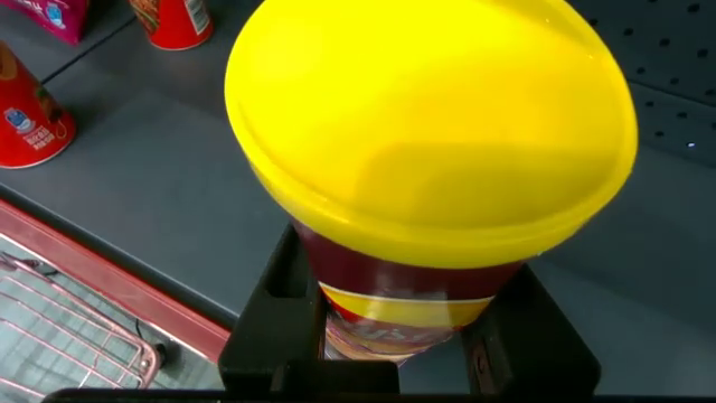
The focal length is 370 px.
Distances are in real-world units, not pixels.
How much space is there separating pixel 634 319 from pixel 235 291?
27.0cm

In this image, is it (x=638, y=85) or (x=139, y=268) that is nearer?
(x=139, y=268)

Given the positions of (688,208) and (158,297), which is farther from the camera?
(688,208)

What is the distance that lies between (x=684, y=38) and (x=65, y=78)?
1.719ft

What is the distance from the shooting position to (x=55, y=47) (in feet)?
1.21

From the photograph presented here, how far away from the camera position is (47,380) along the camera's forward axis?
0.97 meters

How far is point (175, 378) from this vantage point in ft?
3.34

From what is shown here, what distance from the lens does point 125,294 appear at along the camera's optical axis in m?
0.26

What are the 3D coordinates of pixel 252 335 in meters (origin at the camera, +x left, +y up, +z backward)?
(0.021, -0.026, -0.072)

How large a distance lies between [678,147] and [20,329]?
1.46 metres

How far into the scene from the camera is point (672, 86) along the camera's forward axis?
0.30m

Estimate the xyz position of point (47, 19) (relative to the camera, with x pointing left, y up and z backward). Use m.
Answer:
(0.316, 0.187, -0.368)

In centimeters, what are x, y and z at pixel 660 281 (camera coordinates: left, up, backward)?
(-21.7, -5.6, -26.6)

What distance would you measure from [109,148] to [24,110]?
58 mm

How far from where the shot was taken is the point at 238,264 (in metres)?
0.25

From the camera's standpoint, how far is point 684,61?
0.28 metres

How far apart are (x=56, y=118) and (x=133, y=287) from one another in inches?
5.86

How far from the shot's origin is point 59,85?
1.115ft

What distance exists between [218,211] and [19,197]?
0.15 meters

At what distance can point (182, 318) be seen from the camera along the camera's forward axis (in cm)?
24.4
